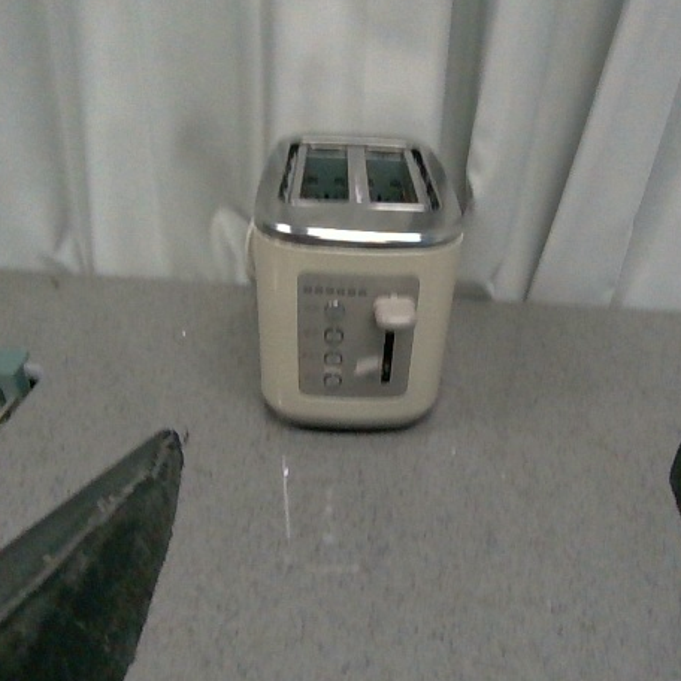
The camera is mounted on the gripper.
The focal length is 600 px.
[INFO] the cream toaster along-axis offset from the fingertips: 30 centimetres
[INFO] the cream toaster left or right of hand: left
